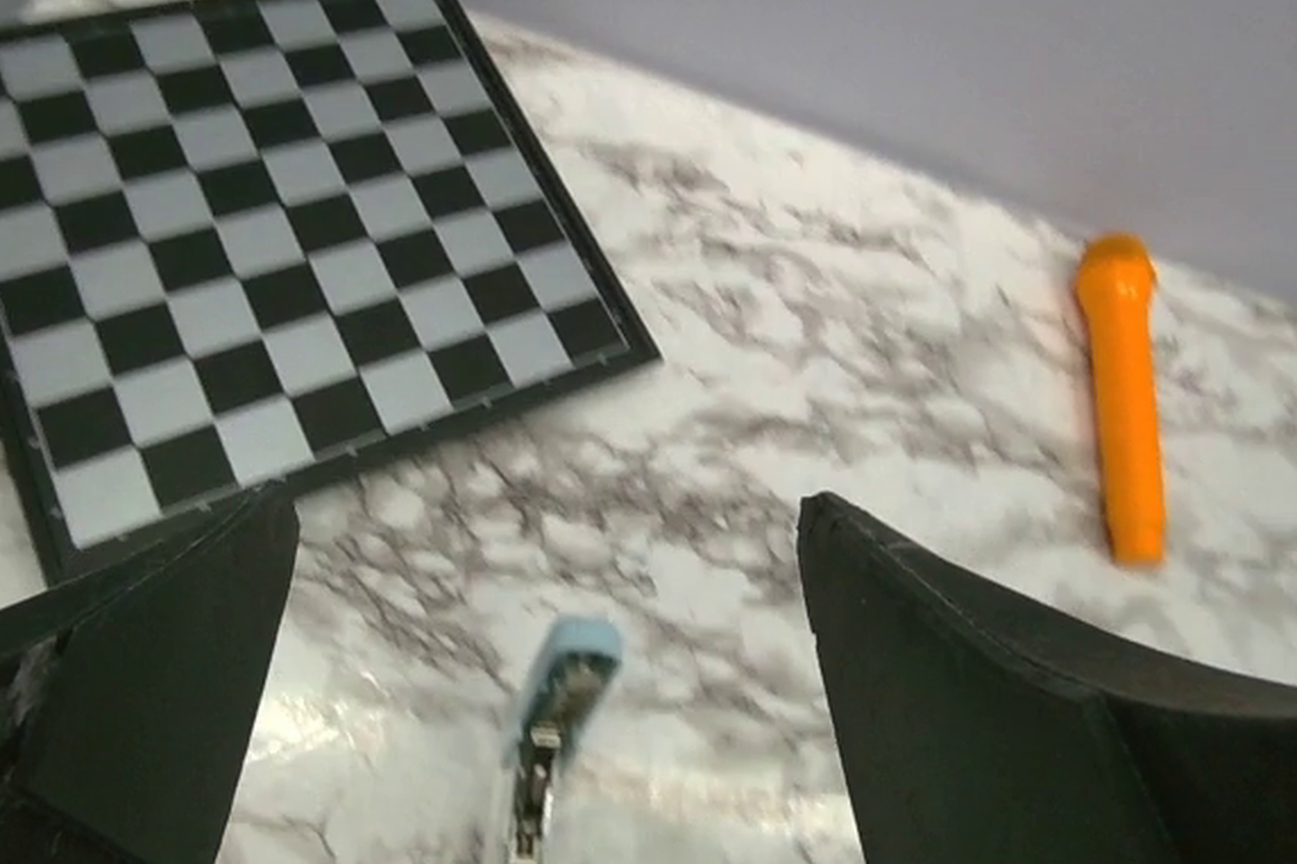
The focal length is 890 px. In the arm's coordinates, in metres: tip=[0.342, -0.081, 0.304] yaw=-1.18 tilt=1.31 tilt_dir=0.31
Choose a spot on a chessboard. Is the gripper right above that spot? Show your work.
Chessboard: pixel (259, 230)
Where the gripper would land: (391, 694)
Gap right in the picture ≈ -0.089 m
Gap up in the picture ≈ 0.230 m
Picture right, in the arm's axes = (cos(yaw), sin(yaw)) = (cos(-1.18), sin(-1.18)) = (0.381, -0.925)
Picture up, in the arm's axes = (-sin(yaw), cos(yaw)) = (0.925, 0.381)
Move = gap right × picture right + gap up × picture up = -0.089 × (0.381, -0.925) + 0.230 × (0.925, 0.381) = (0.179, 0.170) m
Target = tip + move = (0.342, -0.081) + (0.179, 0.170) = (0.521, 0.089) m
Length of the move = √(0.179² + 0.170²) = 0.247 m
Lined up (within 0.02 m)? 0.247 ≥ 0.02, so no
